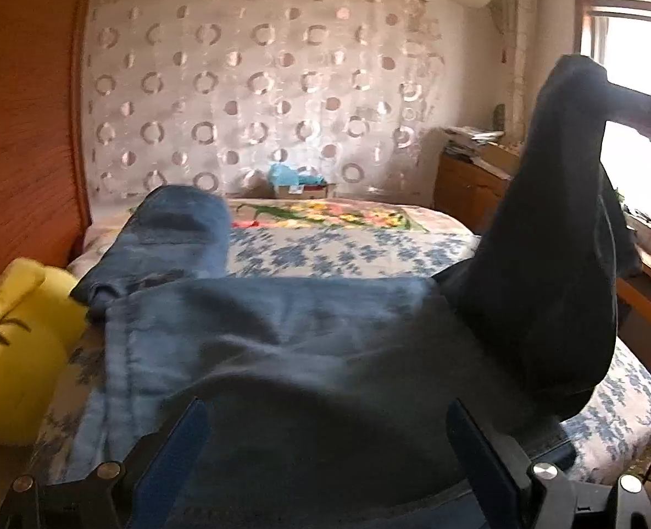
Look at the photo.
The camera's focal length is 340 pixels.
Query: Quick check: how far is the spot at pixel [150, 281] from the spot at pixel [371, 205]?
[A] 0.69 m [B] 1.41 m
Result: [B]
Query: How far does the spot at pixel [115, 192] lie from the point of view of this shot?
[A] 2.93 m [B] 1.88 m [C] 7.08 m [D] 4.55 m
Result: [B]
Query: Range to the spot at pixel [121, 154]?
[A] 1.79 m [B] 4.90 m [C] 8.11 m [D] 2.96 m
Result: [A]
